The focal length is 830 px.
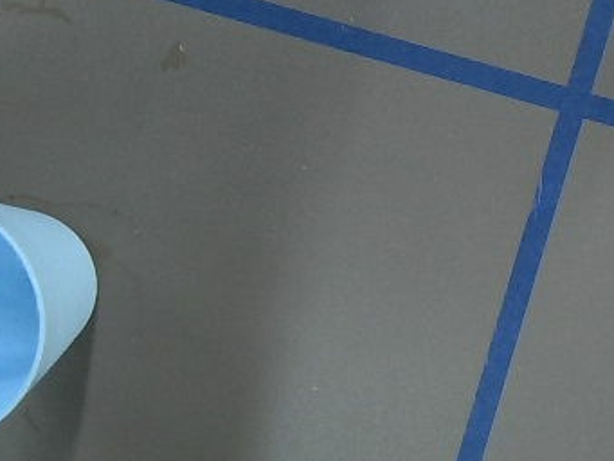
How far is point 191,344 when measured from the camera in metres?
0.334

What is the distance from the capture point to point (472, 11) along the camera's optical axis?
317mm

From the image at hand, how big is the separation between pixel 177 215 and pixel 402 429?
0.124 m

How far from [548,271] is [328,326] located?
90 mm

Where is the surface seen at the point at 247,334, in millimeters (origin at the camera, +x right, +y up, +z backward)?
(-23, -41, -333)

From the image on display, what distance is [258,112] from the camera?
1.067ft

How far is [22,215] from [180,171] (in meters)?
0.061

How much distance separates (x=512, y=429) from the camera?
0.329 meters

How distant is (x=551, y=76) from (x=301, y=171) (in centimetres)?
10.4

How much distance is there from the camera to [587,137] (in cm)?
31.8

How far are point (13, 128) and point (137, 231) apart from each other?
2.42 inches

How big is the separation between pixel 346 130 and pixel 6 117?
13.1 centimetres

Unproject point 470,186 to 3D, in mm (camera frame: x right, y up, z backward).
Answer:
(64, 17, -322)

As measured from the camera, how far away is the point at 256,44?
1.060ft

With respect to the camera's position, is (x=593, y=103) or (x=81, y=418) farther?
(x=81, y=418)

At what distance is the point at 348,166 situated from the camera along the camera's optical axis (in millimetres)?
325

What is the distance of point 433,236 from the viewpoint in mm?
325

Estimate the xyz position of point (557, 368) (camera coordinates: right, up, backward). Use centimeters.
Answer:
(10.0, -5.5, -32.6)

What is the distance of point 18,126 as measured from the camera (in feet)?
1.088
